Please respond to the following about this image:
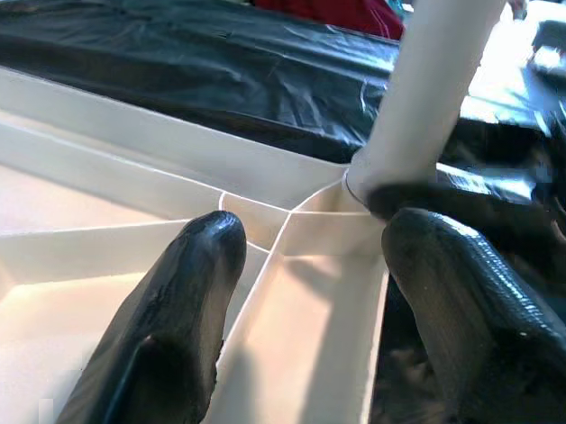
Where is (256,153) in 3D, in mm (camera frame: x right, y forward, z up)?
(-15, 213, 34)

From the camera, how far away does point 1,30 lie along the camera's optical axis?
36.9 cm

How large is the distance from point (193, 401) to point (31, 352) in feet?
0.35

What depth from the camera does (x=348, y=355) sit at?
147 millimetres

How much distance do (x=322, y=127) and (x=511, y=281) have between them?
0.24 metres

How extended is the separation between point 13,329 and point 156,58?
292 millimetres

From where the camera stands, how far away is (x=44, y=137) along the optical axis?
0.20 m

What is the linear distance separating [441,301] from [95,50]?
39.1 centimetres

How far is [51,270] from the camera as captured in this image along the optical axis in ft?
0.52

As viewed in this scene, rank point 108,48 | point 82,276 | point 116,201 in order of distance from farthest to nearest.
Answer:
point 108,48, point 116,201, point 82,276

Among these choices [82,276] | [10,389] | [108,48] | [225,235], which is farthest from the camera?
[108,48]

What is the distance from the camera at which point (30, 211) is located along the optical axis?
0.617 feet

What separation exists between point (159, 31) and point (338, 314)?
1.337 ft

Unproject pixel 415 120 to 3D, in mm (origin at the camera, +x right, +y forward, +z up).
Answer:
(57, 155, 39)

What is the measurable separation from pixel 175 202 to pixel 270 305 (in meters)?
0.08

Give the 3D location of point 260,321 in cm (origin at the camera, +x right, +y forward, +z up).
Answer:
(-0.9, 15.6, -4.7)

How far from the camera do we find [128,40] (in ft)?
1.30

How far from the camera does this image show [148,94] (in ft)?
0.95

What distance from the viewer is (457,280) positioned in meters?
0.07

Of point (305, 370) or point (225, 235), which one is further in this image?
point (305, 370)

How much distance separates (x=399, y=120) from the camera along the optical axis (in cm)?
15.9

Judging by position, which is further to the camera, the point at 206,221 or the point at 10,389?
the point at 10,389

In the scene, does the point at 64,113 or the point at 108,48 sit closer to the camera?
the point at 64,113
